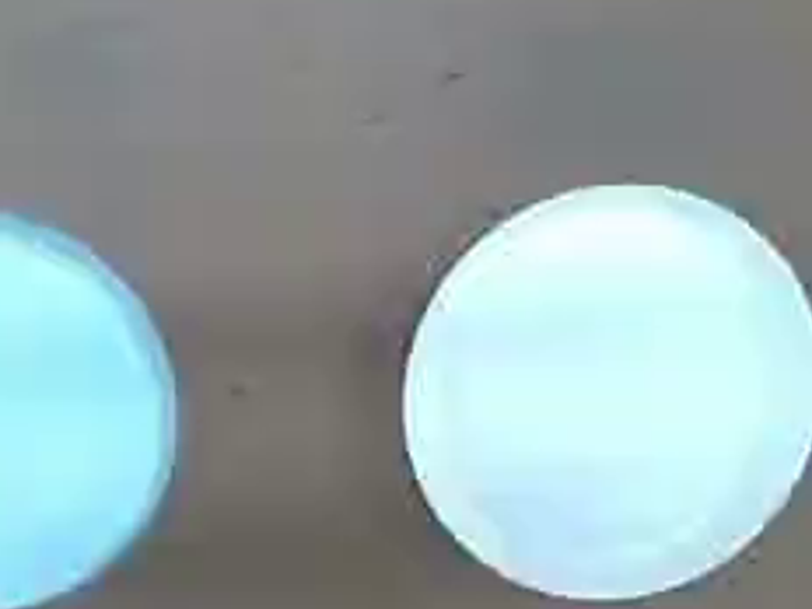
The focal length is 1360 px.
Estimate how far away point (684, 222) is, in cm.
56.9
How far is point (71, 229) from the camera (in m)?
0.582
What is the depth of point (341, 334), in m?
0.595
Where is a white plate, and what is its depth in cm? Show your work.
Location: (621, 362)
Endpoints: (612, 187), (612, 596)
Span in the image = 596 − 187 = 409 px
Real span ≈ 18.0 cm
Distance from the camera = focal length × real span / span in the image = 1360 × 18.0 / 409 = 59.9 cm
